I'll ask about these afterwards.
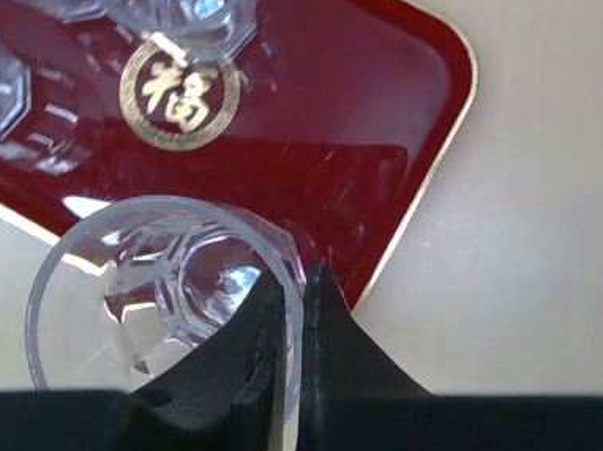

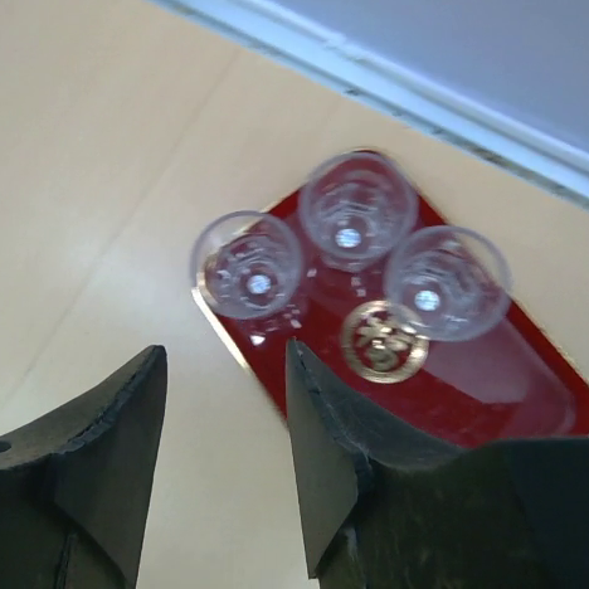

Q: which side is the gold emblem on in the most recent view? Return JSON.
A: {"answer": "right"}
